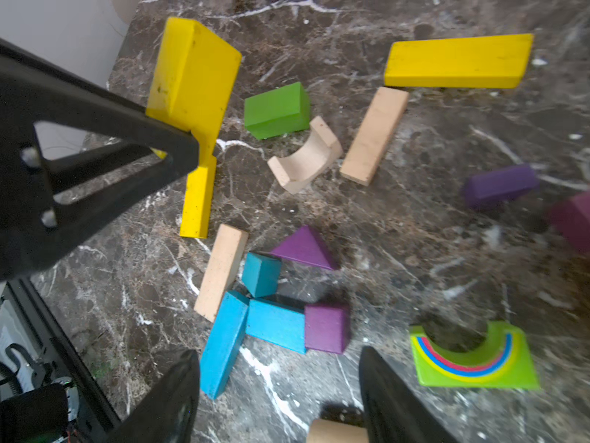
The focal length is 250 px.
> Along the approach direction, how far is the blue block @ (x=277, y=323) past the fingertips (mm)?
Roughly 93 mm.
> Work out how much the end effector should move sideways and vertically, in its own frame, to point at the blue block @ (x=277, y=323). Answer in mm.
Go 2 mm left and 84 mm down.
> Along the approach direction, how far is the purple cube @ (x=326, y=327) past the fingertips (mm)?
Roughly 68 mm.
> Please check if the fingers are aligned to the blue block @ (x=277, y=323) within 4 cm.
nope
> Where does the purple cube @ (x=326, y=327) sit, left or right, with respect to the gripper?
From what I can see, right.
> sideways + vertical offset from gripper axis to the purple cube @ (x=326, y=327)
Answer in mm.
Go 35 mm right and 60 mm down.
